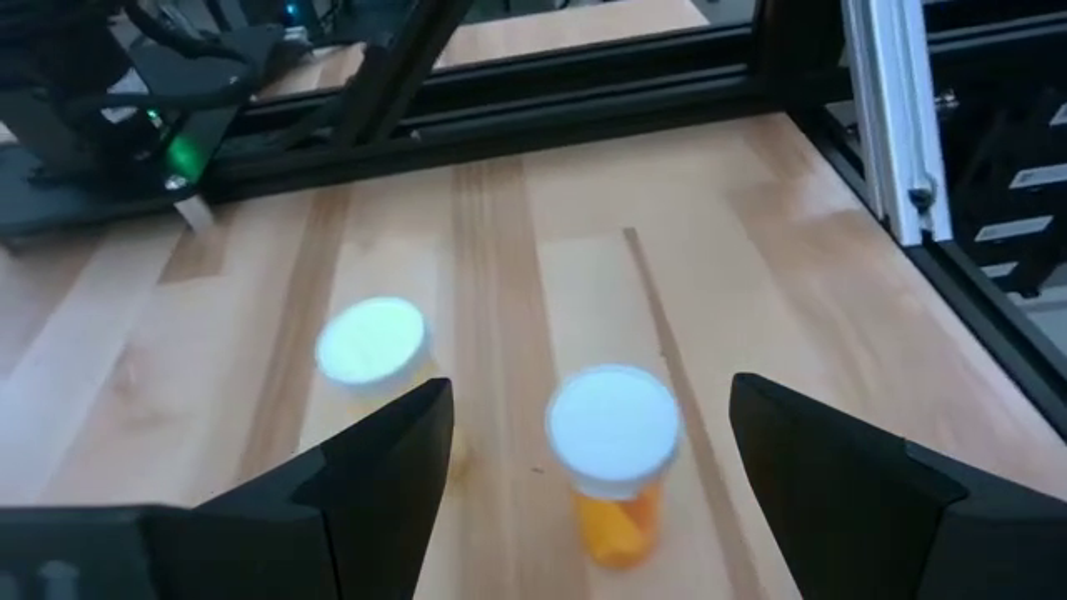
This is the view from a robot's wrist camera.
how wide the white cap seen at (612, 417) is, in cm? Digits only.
2.6
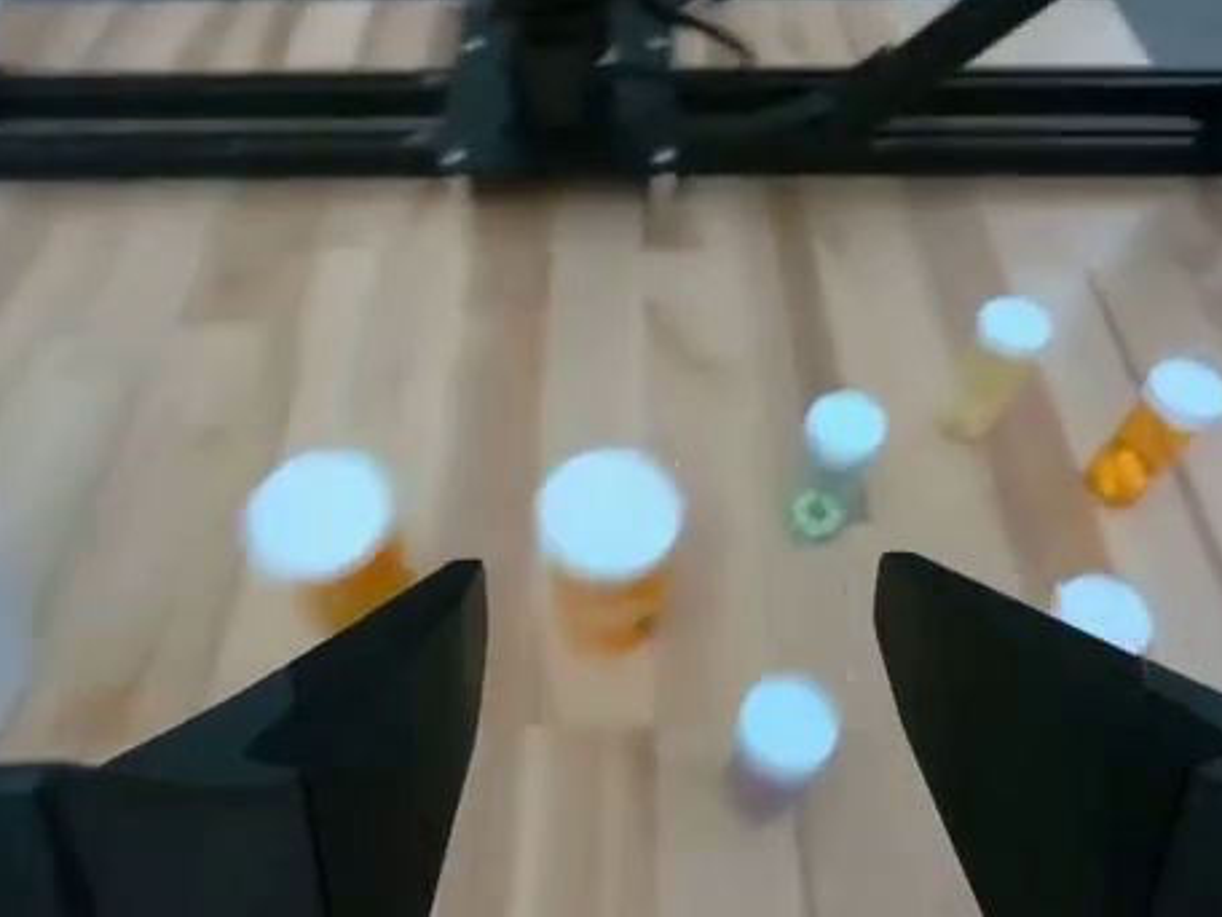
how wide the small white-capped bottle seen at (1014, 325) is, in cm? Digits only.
2.4
